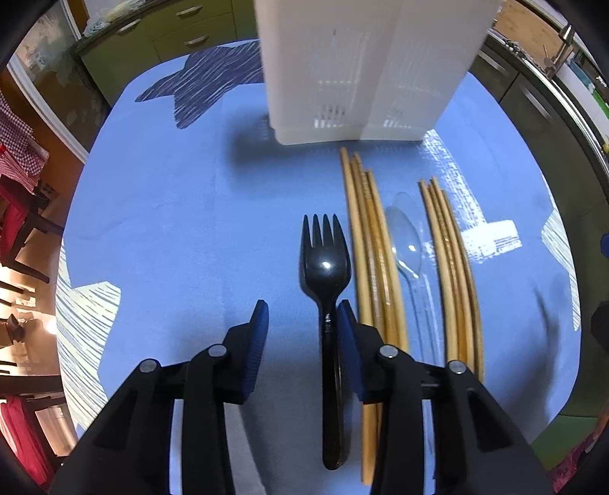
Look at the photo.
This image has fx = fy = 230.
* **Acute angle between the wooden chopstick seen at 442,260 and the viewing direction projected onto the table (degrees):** 9 deg
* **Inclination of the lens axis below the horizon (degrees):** 72 deg
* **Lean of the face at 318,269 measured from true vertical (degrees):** 86 deg
